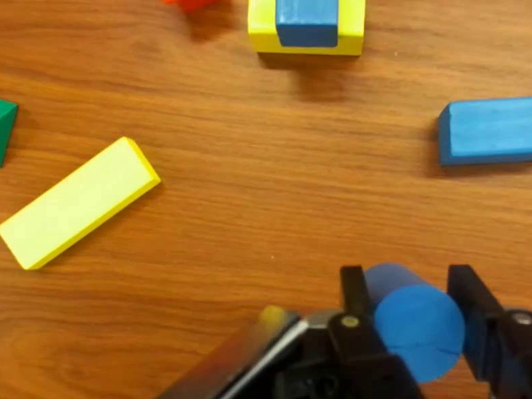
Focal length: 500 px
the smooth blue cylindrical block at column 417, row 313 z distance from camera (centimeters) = 14.6
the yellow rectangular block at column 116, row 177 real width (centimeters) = 3.2
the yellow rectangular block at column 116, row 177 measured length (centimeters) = 9.4
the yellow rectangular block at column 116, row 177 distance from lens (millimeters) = 284
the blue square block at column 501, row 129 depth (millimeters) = 259
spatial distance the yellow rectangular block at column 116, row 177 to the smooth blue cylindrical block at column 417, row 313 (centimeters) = 21.1
